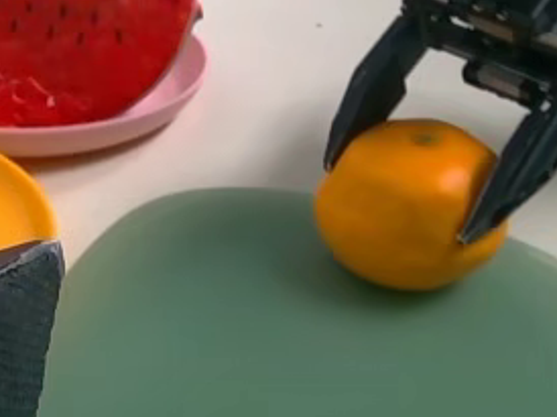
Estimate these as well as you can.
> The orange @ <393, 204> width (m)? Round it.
Around 0.06 m, I'd say.
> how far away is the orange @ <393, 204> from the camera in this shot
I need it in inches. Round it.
That's 11 in.
